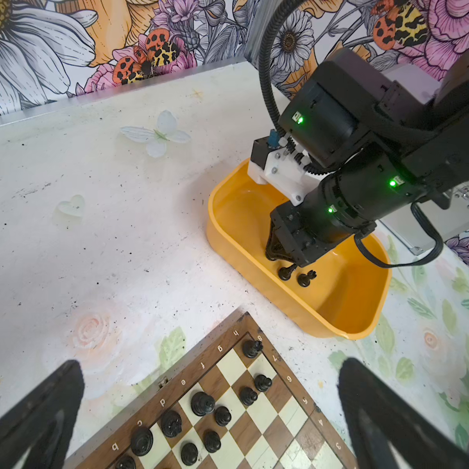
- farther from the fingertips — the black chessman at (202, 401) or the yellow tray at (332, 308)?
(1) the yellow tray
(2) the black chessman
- 1
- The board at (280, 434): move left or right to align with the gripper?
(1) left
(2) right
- 1
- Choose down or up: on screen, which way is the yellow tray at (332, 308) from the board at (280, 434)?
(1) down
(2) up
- 2
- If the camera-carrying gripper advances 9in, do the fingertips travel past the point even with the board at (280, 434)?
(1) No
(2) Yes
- 2
